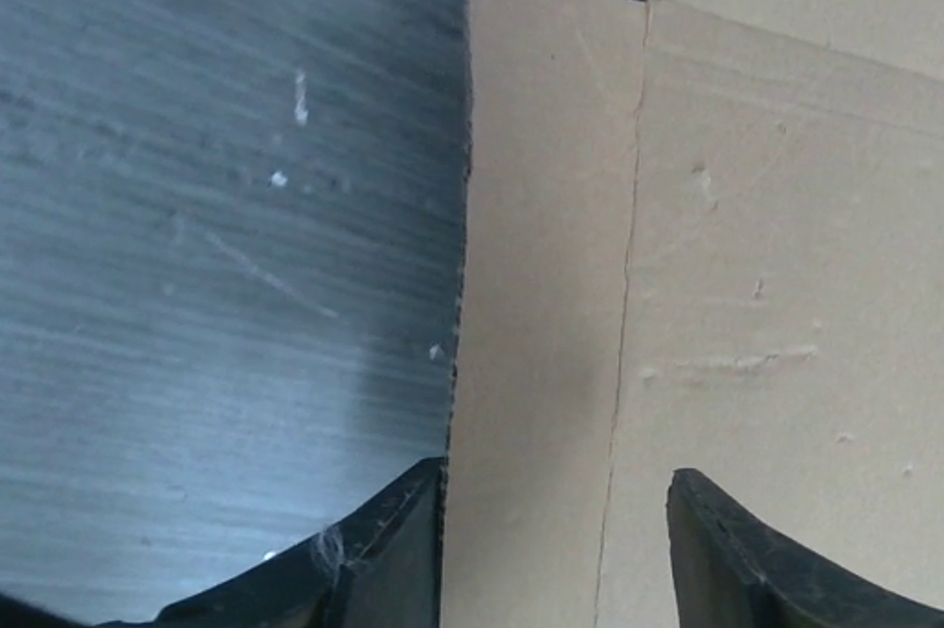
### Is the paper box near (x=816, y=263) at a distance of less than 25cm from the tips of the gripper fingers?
Yes

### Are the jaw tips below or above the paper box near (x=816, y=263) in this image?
Below

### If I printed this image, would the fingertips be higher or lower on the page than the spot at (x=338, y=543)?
Higher

